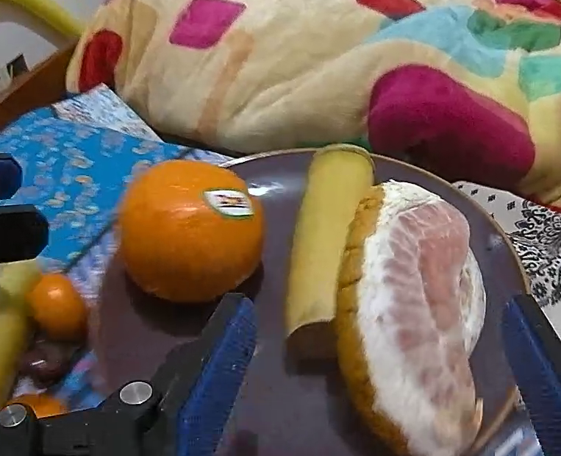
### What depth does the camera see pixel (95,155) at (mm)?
I'd say 310 millimeters.

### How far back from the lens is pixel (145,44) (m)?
Approximately 0.593 meters.

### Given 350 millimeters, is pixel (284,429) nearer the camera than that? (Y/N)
Y

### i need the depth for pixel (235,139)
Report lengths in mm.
Estimated at 457 millimeters.

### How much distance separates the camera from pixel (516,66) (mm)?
Its depth is about 408 millimeters.

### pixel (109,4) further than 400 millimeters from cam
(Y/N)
Y

